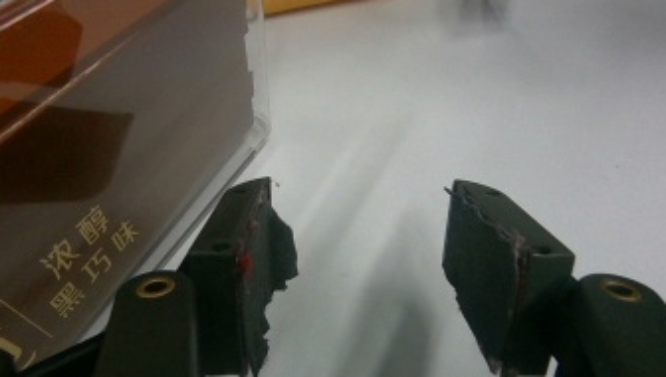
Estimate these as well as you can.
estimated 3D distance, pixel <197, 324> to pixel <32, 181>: 4.0 centimeters
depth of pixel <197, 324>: 6.0 centimeters
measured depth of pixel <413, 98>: 16.8 centimeters
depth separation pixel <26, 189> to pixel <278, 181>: 6.9 centimeters
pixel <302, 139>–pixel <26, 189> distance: 9.2 centimeters
